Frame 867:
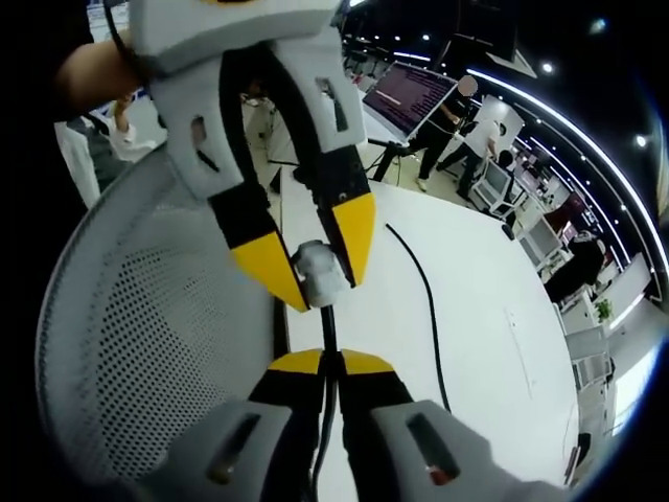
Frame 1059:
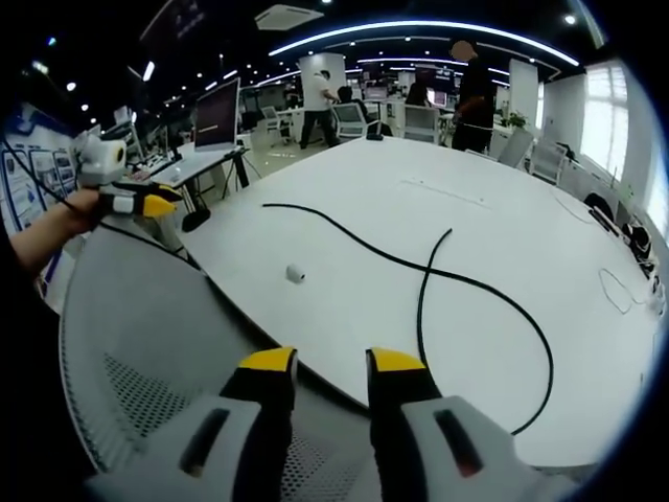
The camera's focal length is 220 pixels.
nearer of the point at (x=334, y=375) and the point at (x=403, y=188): point at (x=334, y=375)
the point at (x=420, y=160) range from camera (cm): 78.7
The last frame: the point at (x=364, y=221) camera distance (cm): 48.0
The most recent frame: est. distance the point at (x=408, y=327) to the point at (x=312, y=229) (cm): 28.5
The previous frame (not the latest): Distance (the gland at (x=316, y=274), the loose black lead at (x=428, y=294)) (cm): 37.1
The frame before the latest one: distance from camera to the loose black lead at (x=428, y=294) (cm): 40.5
